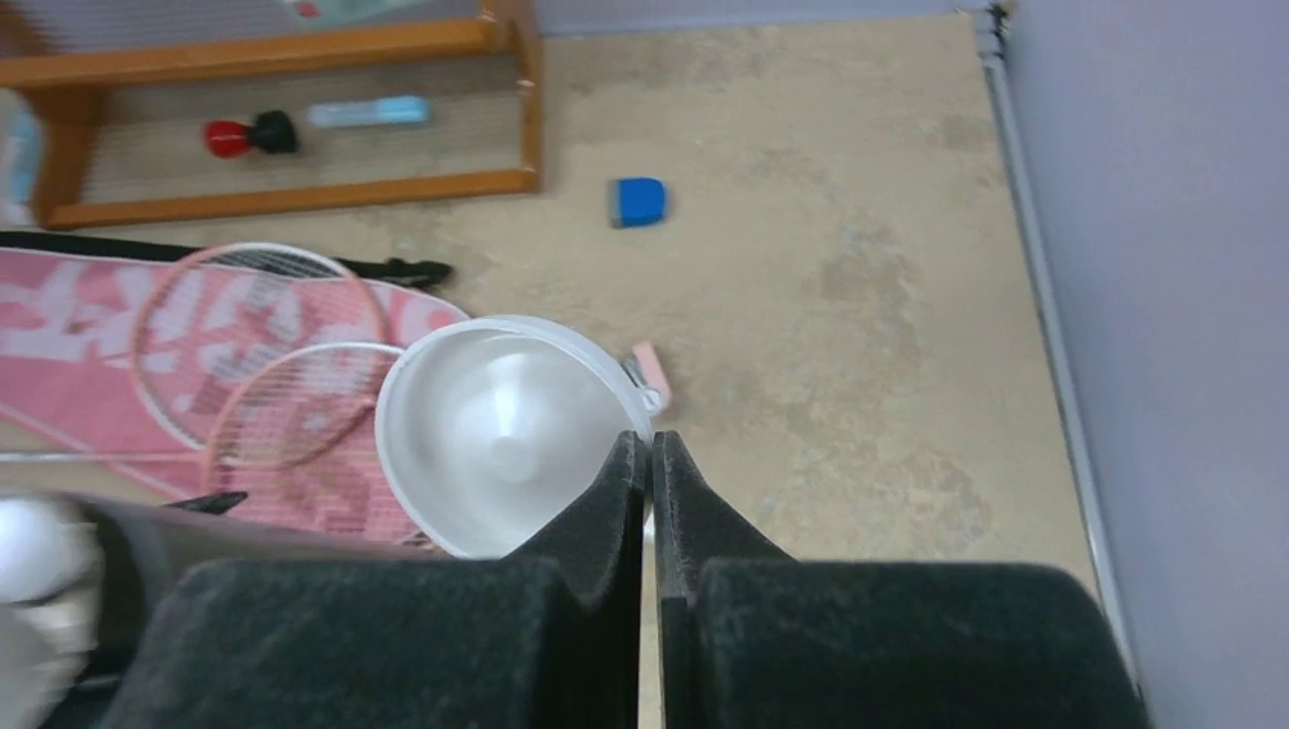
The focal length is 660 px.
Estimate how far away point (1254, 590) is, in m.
0.405
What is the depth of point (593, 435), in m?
0.153
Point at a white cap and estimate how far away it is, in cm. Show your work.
Position in the image: (41, 542)
Edge pixels: (45, 500), (45, 597)
Size in the image = 597 - 500 = 97 px
True size ~ 2.3 cm
Depth = focal length * true size / size in the image = 660 * 2.3 / 97 = 15.6 cm
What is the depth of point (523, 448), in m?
0.157
